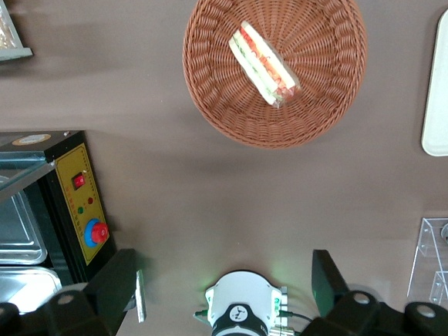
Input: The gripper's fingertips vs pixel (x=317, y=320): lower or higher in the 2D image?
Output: Higher.
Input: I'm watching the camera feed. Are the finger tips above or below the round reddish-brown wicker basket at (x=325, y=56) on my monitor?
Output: Below.
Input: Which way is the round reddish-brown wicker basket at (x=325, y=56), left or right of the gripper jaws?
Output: Right.
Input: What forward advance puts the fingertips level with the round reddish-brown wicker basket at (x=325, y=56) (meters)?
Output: Approx. 0.37 m.
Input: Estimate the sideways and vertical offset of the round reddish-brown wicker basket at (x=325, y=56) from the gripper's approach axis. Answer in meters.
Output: 0.14 m to the right / 0.17 m up.
